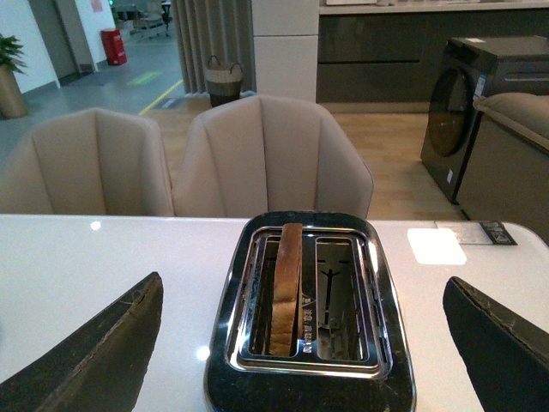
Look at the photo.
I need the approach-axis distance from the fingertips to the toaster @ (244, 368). 0.080 meters
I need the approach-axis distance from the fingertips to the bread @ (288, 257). 0.159 meters
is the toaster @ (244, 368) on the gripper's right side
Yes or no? No
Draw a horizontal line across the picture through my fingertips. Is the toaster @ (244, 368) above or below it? Below
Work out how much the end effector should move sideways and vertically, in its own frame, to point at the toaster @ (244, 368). Left by 0.030 meters, down by 0.153 meters
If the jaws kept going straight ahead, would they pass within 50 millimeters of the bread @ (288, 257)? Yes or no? No
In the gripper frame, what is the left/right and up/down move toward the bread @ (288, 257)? Right by 0.004 meters, down by 0.113 meters
